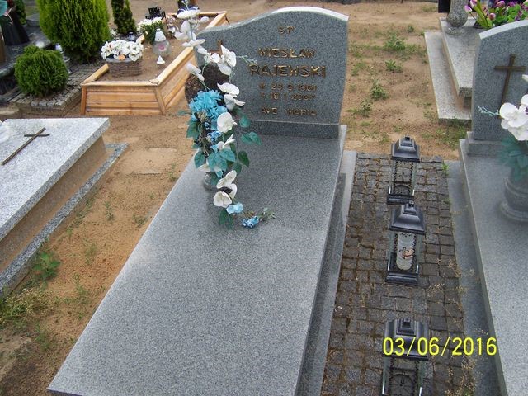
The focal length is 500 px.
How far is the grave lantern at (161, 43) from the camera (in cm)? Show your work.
Endpoints: (161, 30), (157, 56)
Real span ≈ 22.0 cm
Span in the image = √((161 − 157)² + (56 − 30)²) = 26 px
Depth = focal length × real span ÷ span in the image = 500 × 22.0 ÷ 26 = 423.1 cm
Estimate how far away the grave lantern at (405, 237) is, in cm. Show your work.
Endpoints: (410, 201), (403, 284)
Real span ≈ 36.8 cm
Span in the image = √((410 − 403)² + (284 − 201)²) = 83 px
Depth = focal length × real span ÷ span in the image = 500 × 36.8 ÷ 83 = 221.7 cm
